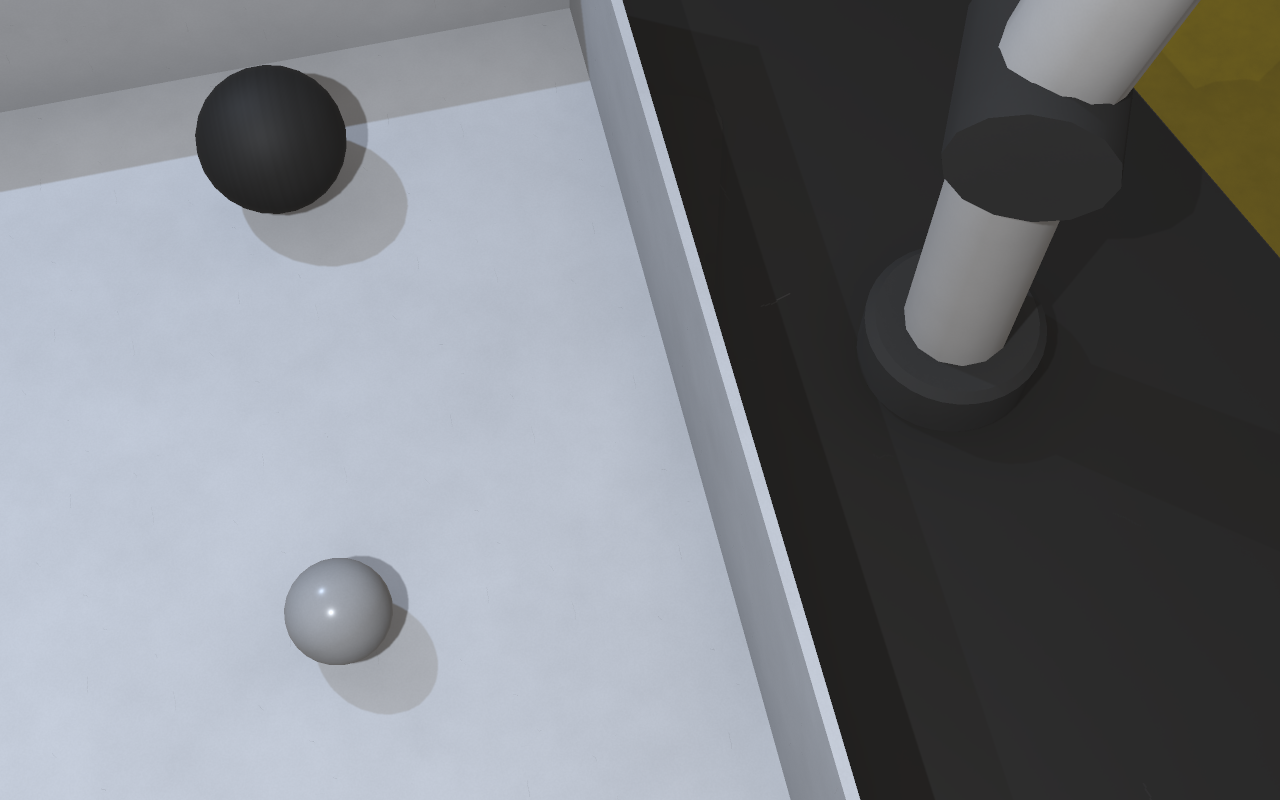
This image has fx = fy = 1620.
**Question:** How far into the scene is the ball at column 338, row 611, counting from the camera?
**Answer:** 62.9 centimeters.

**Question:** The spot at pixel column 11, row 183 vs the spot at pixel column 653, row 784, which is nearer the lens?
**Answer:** The spot at pixel column 653, row 784.

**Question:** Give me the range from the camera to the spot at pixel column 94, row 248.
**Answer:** 74.8 centimeters.

